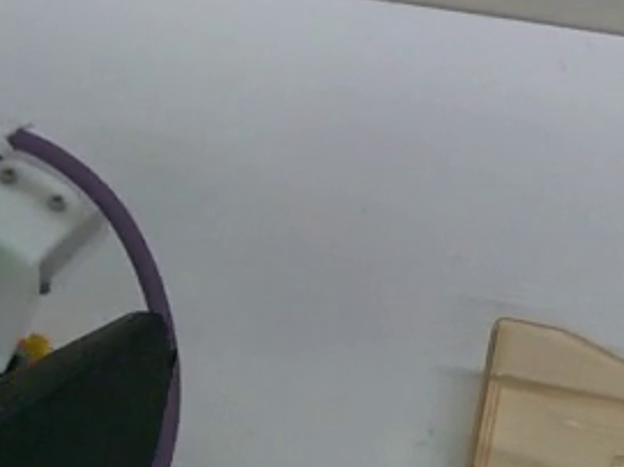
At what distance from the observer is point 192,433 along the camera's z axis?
483mm

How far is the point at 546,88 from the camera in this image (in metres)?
0.568

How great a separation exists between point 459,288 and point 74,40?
0.298 metres

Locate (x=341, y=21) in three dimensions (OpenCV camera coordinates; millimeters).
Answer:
(21, -140, 604)

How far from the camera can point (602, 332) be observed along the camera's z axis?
48.8cm

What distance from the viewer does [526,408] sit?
0.471 m

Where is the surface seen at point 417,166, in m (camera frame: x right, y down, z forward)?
(0.065, -0.040, 0.548)

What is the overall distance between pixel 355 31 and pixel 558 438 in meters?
0.294

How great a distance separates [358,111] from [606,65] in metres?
0.166

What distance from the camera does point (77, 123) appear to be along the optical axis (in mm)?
581

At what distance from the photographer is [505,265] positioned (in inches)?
20.16

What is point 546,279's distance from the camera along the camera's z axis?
506 millimetres

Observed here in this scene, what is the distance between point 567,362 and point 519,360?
0.086 ft

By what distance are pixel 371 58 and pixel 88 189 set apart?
288mm

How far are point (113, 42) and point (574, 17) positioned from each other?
300 mm

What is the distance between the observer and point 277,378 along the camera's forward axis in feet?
1.618

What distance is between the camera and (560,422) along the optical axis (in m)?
0.466

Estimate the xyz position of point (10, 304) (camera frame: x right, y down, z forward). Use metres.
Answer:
(-0.097, 0.023, 0.317)
